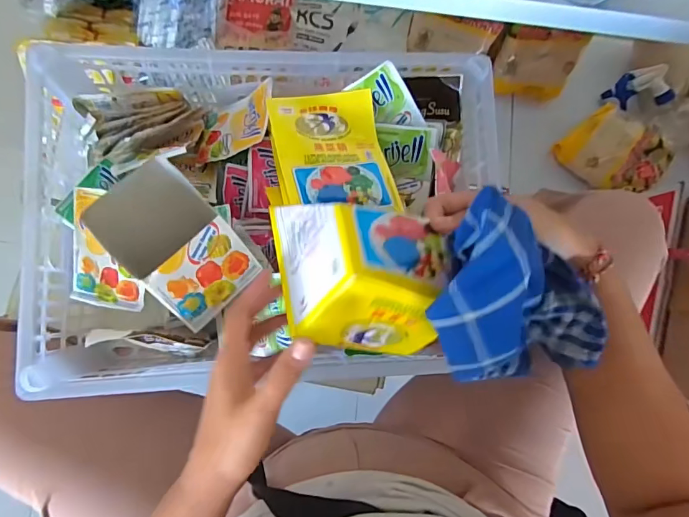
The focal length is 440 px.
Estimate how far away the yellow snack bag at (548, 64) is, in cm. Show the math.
Endpoints: (493, 61), (578, 61)
True span ~ 15.6 cm
Span in the image = 578 - 493 = 85 px
Distance from the camera = focal length * true span / span in the image = 440 * 15.6 / 85 = 80.8 cm
